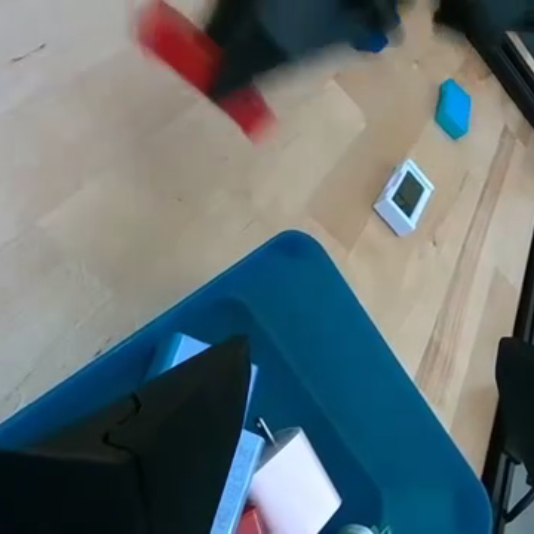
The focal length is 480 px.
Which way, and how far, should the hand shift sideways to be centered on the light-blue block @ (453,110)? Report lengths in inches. 4.7 inches to the right
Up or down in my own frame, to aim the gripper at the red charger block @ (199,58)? up
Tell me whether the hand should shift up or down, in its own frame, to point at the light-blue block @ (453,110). up
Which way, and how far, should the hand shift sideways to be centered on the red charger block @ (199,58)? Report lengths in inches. 2.4 inches to the left
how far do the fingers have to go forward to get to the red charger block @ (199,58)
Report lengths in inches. about 4.1 inches
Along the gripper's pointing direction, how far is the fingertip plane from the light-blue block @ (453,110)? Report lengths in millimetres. about 431 millimetres
